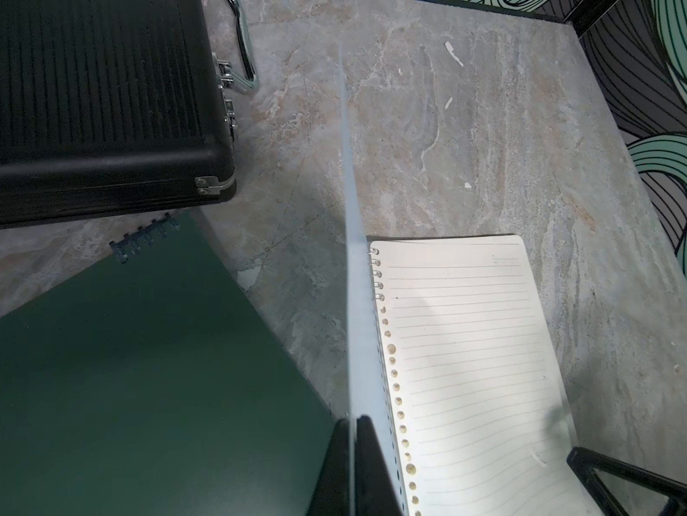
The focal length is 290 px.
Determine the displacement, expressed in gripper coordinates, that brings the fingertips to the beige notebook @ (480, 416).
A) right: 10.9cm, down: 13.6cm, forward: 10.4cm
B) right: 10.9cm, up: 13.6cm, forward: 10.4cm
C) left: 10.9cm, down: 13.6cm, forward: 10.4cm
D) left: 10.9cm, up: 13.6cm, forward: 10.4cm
A
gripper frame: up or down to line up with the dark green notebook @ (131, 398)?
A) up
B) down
B
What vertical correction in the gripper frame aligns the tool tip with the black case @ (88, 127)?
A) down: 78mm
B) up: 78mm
B
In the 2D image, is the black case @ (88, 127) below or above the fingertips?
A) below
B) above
B
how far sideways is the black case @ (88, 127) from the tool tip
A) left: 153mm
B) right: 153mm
A
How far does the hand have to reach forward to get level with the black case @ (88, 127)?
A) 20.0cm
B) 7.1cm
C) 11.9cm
C
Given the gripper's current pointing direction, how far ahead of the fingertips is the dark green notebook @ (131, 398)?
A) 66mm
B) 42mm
A
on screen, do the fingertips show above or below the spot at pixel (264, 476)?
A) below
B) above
B
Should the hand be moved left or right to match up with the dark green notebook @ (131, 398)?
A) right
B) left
B
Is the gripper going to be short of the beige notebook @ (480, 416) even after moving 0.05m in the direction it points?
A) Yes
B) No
A
